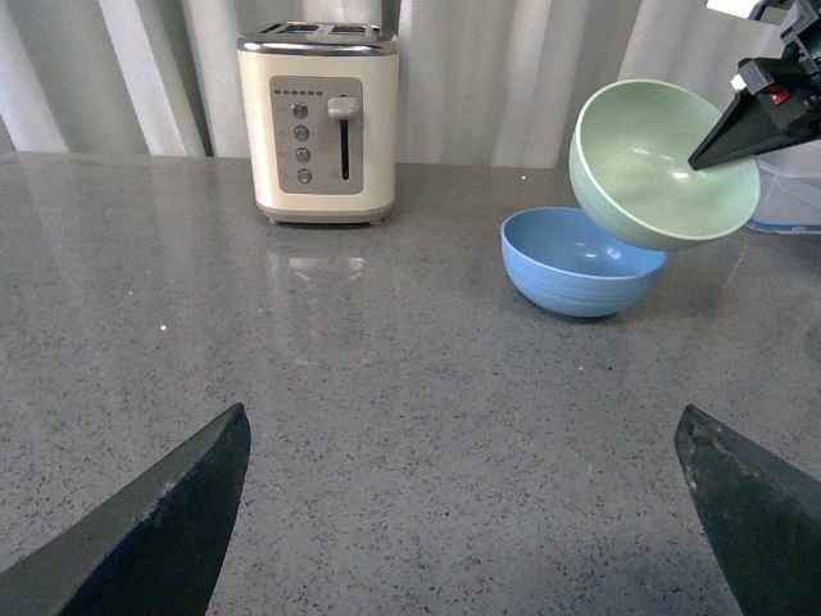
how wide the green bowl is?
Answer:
5.6 inches.
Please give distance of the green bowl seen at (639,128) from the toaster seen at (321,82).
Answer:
11.0 inches.
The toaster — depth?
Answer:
18.2 inches.
